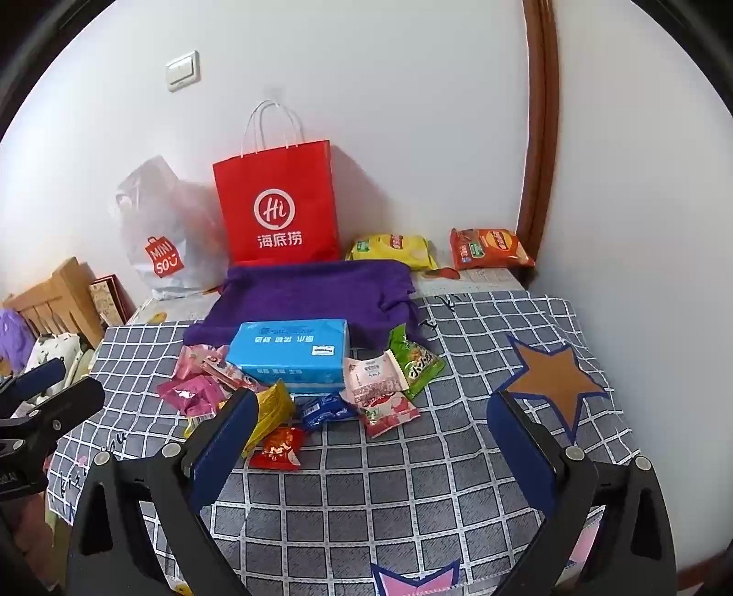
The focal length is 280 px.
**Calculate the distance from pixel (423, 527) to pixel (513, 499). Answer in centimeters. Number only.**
9.4

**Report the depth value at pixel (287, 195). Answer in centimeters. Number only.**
48.3

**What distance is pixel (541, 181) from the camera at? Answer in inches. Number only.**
20.7

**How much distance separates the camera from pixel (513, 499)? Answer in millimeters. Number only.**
211

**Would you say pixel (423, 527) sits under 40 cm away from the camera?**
yes

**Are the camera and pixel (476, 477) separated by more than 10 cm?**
yes

